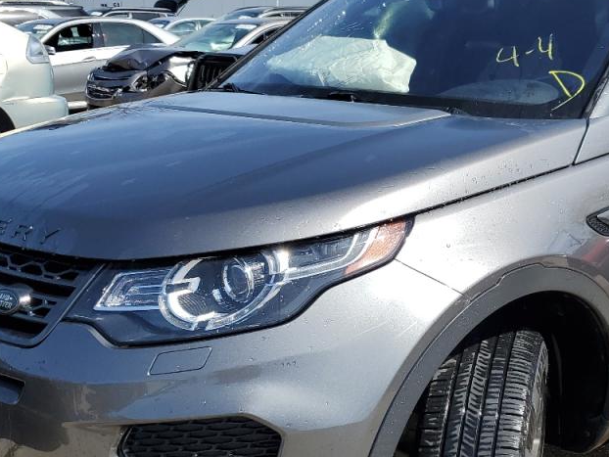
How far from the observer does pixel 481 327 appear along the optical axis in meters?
2.32

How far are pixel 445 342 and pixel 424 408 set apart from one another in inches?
7.3

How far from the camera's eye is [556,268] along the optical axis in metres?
2.31

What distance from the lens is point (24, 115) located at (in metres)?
8.52

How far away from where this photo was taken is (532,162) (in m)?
2.37

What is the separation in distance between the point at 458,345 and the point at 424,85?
95cm

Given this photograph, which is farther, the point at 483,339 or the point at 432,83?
the point at 432,83

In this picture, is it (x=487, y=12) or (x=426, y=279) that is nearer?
(x=426, y=279)

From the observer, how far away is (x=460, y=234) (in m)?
2.16

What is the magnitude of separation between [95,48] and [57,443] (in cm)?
1211

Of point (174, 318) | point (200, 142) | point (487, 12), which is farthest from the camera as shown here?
point (487, 12)

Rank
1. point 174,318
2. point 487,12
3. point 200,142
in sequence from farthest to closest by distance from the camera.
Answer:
point 487,12 > point 200,142 > point 174,318

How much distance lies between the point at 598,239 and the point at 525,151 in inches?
11.1

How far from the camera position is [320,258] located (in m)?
2.03

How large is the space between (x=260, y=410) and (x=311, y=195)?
0.44 m

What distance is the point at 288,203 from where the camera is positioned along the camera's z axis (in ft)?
6.80

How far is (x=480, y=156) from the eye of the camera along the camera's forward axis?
231 centimetres

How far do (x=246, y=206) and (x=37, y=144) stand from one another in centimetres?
83

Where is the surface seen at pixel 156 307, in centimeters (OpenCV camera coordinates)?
(-27, 15, 201)

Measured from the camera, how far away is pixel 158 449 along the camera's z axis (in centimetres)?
198

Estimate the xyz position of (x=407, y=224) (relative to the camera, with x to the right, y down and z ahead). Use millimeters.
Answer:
(207, -8, 2107)

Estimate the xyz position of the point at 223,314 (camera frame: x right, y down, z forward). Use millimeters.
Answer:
(-148, 161, 1984)
